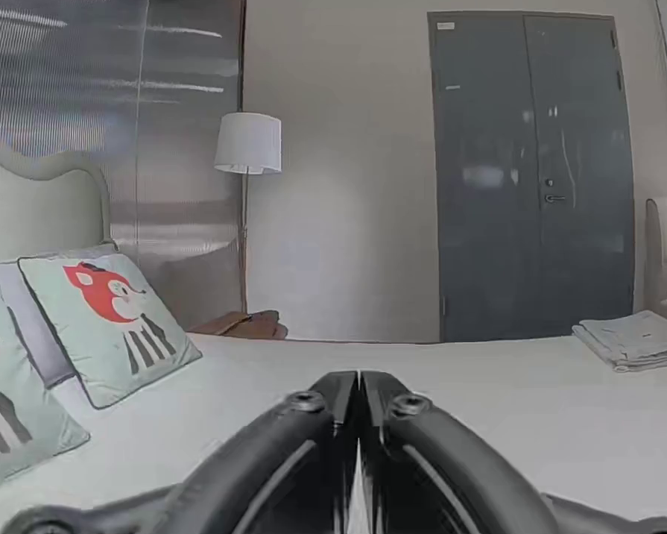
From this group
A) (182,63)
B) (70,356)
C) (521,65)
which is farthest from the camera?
(521,65)

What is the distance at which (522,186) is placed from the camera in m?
2.629

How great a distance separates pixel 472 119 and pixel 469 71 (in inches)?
13.63

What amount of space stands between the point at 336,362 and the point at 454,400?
1.273 ft

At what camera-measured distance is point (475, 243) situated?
2.739 m

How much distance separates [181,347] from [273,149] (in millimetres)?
1365

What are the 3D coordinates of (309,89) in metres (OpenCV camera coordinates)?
(-0.183, -1.250, 2.812)

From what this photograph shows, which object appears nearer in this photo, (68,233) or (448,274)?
(68,233)

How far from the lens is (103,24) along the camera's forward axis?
4.692 feet

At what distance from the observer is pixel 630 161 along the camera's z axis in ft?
8.008

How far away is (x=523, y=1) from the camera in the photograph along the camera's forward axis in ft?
7.965

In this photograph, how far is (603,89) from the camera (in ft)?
7.906

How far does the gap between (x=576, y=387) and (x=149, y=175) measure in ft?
6.291

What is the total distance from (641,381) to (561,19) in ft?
9.063

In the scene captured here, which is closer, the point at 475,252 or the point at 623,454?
the point at 623,454

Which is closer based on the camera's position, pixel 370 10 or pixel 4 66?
pixel 4 66

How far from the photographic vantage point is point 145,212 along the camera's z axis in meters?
1.877

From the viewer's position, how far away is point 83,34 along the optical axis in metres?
1.332

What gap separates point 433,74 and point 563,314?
75.61 inches

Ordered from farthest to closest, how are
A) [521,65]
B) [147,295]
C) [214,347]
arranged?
[521,65]
[214,347]
[147,295]

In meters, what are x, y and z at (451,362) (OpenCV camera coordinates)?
(0.314, 0.267, 1.112)

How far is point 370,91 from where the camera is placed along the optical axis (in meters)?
2.735

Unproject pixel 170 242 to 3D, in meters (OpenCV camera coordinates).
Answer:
(-0.842, -0.109, 2.093)
